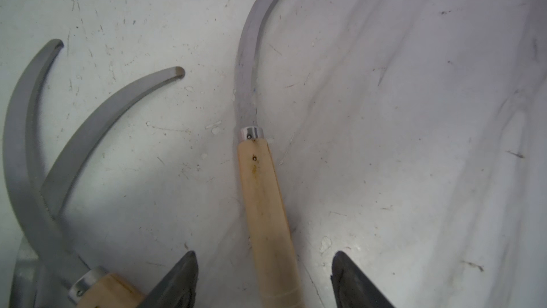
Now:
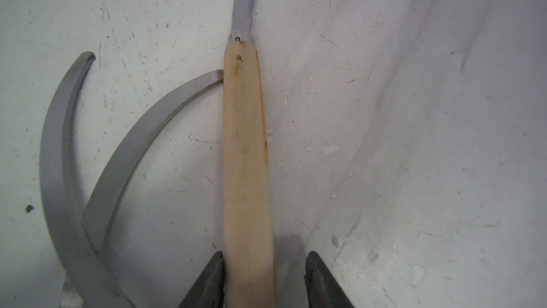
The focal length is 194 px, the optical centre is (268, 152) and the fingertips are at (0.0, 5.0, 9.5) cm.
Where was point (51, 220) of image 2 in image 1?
[12, 188]
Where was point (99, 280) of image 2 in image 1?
[54, 240]
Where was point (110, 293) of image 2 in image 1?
[64, 251]
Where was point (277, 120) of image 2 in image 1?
[225, 114]
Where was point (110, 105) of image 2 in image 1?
[76, 90]
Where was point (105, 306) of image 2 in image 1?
[58, 261]
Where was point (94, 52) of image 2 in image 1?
[62, 40]
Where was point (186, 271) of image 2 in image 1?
[135, 237]
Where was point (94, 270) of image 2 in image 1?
[50, 231]
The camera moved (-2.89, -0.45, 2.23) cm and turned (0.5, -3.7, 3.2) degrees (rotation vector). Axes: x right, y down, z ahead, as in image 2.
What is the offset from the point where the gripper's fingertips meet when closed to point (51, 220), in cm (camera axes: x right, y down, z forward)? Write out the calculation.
In image 1: (12, 188)
Lens distortion: small
Without the rotation = (12, 188) rotated by (-0.5, 3.7, -3.2) degrees = (45, 200)
Shift in y = 200 − 220 = -20 px
Pixels from centre = 200 − 152 = 48 px
Depth = (focal length × move down − pixels from centre × move ahead) / shift = (194 × (-0.45) − 48 × 2.23) / (-20) = (-87.3 − 107.04) / (-20) = -194.34 / (-20) = 9.7 cm
Right of the camera ≈ -10.9 cm
Down from the camera ≈ 3.2 cm
From the fingertips = (right, down, depth) − fingertips = (-10.9, 3.2, 9.7) − (0.0, 5.0, 9.5) = (-10.9, -1.8, 0.2) cm
Between the fingers? no
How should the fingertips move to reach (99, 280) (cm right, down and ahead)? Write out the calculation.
In image 1: (54, 240)
Lens distortion: small
Without the rotation = (54, 240) rotated by (-0.5, 3.7, -3.2) degrees = (84, 247)
Shift in y = 247 − 280 = -33 px
Pixels from centre = 247 − 152 = 95 px
Depth = (focal length × move down − pixels from centre × move ahead) / shift = (194 × (-0.45) − 95 × 2.23) / (-33) = (-87.3 − 211.85) / (-33) = -299.15 / (-33) = 9.1 cm
Right of the camera ≈ -7.9 cm
Down from the camera ≈ 5.6 cm
From the fingertips = (right, down, depth) − fingertips = (-7.9, 5.6, 9.1) − (0.0, 5.0, 9.5) = (-7.9, 0.6, -0.4) cm
Between the fingers? no
